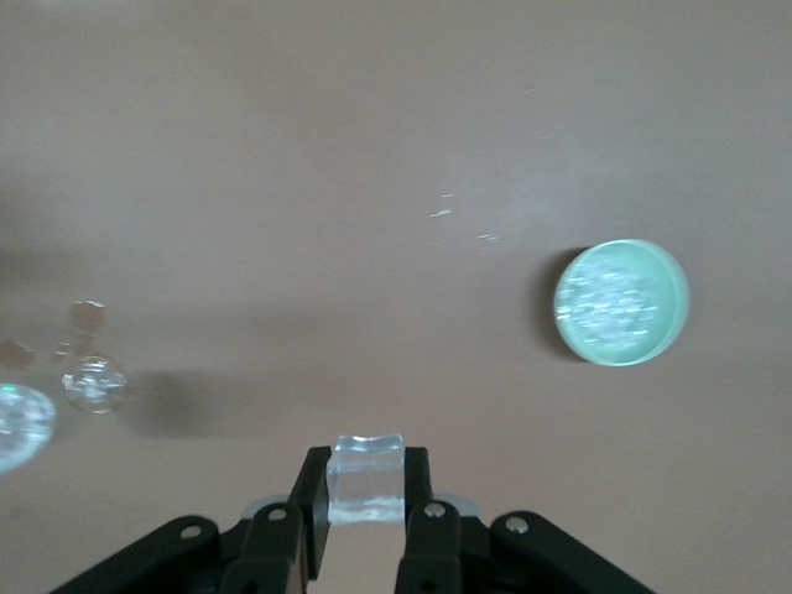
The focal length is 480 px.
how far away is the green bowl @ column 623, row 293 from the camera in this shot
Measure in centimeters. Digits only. 53.0
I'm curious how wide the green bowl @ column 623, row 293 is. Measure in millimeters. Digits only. 137
